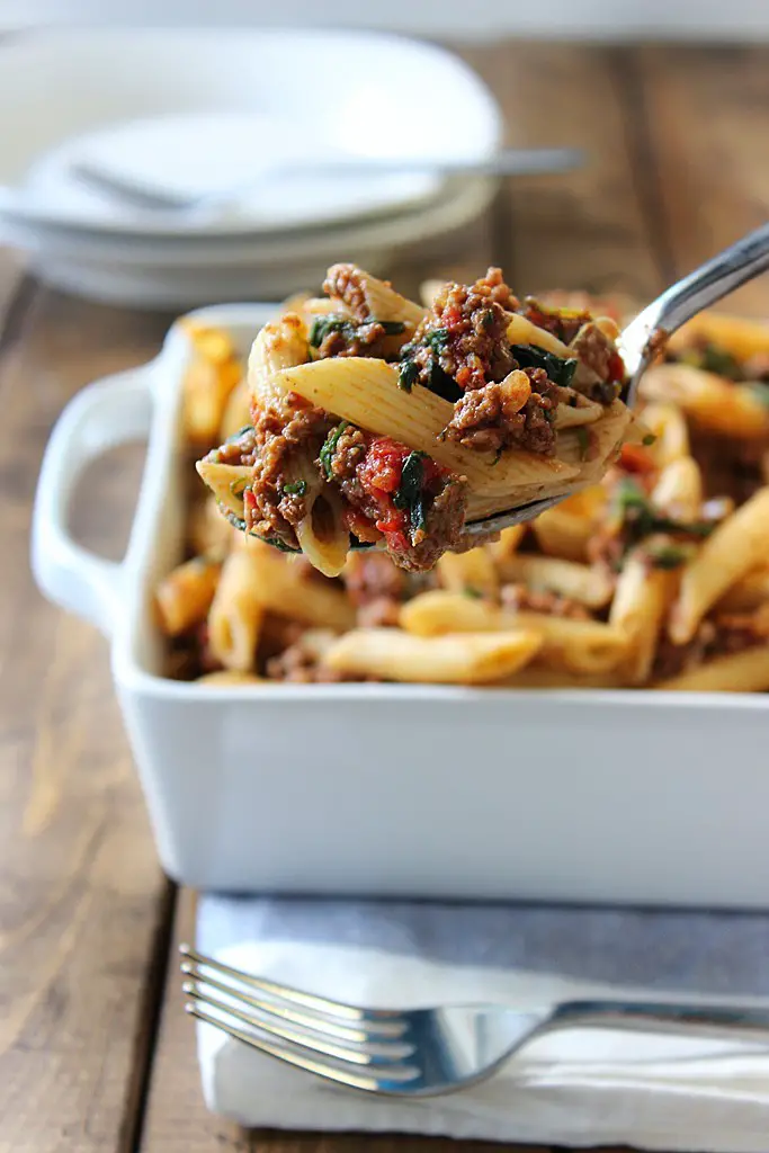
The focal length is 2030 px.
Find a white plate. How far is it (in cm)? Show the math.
Location: (250, 256)
Edge pixels: (50, 284), (485, 207)
Apparent span = sqrt((485 - 50)**2 + (284 - 207)**2) = 442 px
True span ~ 13.7 cm
Depth = focal length * true span / apparent span = 2030 * 13.7 / 442 = 62.9 cm
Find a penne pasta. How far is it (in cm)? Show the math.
Location: (412, 421)
Edge pixels: (283, 371), (569, 479)
Apparent span = sqrt((569 - 283)**2 + (479 - 371)**2) = 306 px
True span ~ 5.7 cm
Depth = focal length * true span / apparent span = 2030 * 5.7 / 306 = 37.8 cm
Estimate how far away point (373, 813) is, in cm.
43.4
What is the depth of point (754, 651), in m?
0.442
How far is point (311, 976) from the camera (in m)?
0.429
